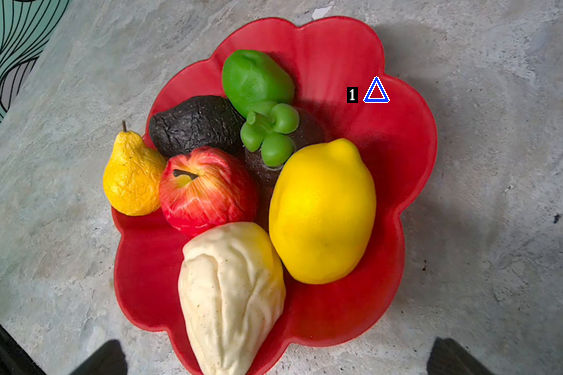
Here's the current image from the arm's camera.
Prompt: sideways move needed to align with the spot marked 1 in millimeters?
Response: right by 69 mm

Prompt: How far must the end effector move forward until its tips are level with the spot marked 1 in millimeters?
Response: about 155 mm

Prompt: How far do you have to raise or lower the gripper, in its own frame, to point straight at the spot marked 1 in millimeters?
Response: up by 36 mm

